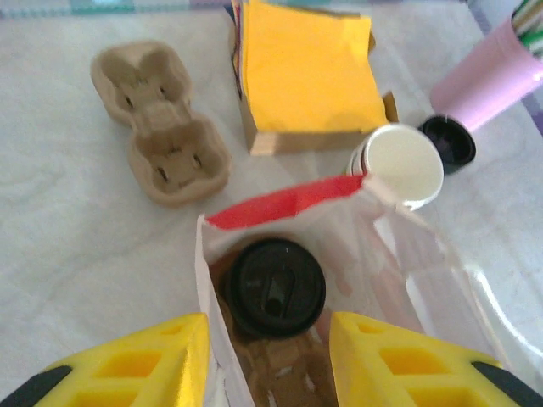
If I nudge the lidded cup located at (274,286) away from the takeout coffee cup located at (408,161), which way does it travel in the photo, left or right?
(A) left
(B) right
(A)
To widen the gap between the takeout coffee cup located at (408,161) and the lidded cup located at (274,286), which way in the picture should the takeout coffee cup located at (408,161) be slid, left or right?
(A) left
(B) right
(B)
